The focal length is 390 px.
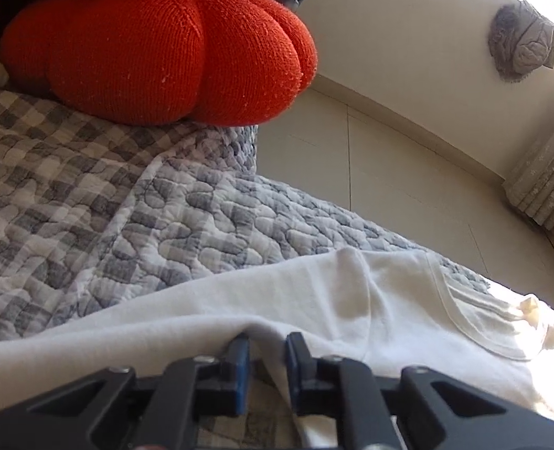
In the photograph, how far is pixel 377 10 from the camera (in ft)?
5.98

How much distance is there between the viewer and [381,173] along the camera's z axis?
157.0cm

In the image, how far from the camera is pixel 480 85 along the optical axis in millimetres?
1919

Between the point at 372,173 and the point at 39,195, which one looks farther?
the point at 372,173

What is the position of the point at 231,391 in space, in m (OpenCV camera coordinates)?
(-0.011, 0.041, 0.090)

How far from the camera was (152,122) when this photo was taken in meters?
0.32

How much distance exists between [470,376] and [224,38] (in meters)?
0.33

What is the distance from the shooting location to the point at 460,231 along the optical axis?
1.49 metres

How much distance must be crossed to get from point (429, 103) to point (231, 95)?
79.86 inches

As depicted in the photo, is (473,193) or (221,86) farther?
(473,193)

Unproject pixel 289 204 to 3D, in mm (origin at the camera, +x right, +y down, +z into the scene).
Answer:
(10, -16, 317)

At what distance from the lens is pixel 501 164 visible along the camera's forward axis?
7.004 feet

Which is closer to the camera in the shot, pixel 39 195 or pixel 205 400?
pixel 205 400

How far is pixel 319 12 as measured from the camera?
1.88 meters

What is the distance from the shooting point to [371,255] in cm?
28.5

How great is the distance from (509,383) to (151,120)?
36.2 centimetres

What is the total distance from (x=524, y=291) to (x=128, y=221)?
1.60 m
